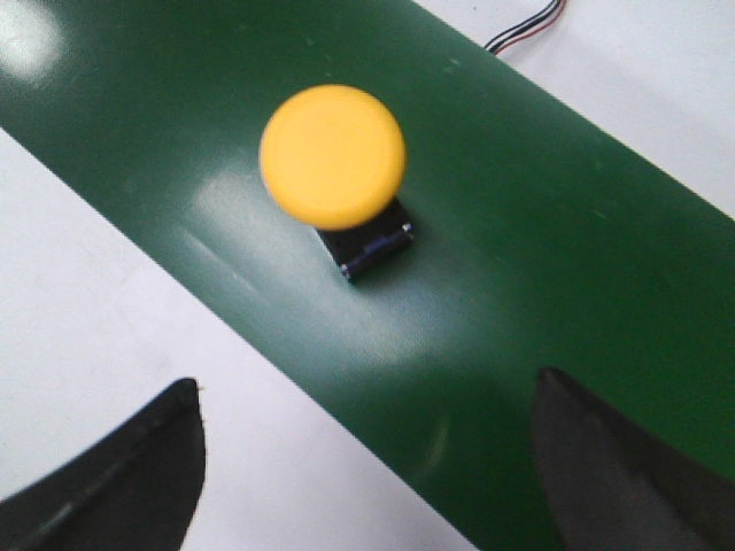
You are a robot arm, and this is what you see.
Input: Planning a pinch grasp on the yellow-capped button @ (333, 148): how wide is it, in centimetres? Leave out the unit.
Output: 3.1
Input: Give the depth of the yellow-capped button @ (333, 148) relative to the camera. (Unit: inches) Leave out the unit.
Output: 4.6
